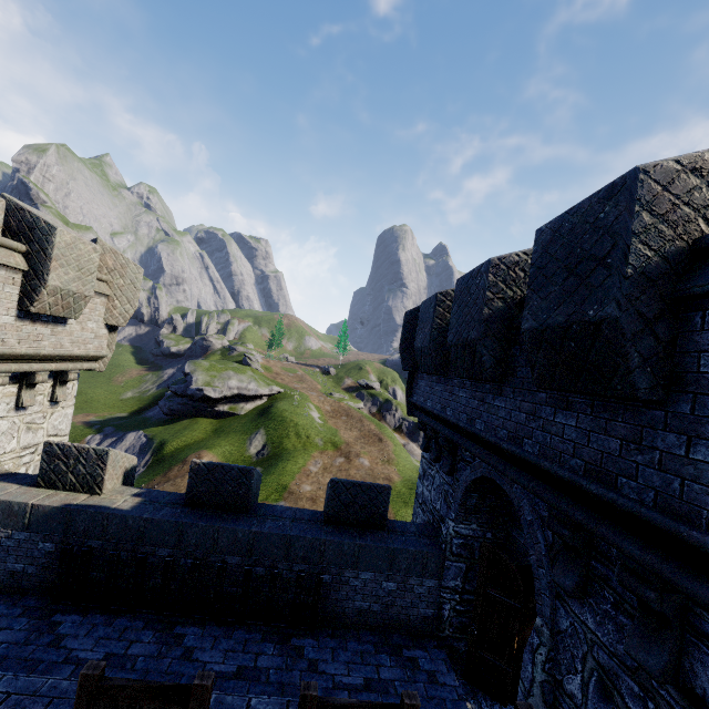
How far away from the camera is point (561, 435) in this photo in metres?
3.82

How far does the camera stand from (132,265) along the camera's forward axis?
10.2 metres

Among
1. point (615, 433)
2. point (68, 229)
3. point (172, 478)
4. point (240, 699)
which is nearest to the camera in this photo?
point (615, 433)

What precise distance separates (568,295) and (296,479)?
3373 cm

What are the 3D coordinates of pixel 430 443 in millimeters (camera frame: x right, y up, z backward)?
(2082, -2447, -9727)

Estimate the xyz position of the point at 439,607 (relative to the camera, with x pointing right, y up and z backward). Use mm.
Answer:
(1715, -5121, -7172)

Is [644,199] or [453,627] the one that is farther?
[453,627]

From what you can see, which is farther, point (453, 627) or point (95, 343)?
point (95, 343)

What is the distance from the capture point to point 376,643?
6.80 m

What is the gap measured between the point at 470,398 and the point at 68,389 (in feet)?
33.8

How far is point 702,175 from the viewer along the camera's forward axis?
9.02 feet

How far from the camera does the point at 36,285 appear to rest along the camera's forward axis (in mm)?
7141

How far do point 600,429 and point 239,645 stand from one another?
22.4 feet

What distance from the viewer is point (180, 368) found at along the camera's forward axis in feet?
226

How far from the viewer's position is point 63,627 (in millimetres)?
6059

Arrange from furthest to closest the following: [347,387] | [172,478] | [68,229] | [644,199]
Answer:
[347,387] → [172,478] → [68,229] → [644,199]

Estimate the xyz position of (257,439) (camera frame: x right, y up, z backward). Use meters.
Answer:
(-11.31, -9.89, -41.38)

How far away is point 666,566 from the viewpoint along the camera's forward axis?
2.59 meters

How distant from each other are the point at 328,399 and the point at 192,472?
1914 inches

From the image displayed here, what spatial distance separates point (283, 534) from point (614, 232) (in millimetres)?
7072

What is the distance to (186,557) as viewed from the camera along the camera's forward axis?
6.87 m

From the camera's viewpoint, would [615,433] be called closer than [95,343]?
Yes

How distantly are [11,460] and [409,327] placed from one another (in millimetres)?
10397
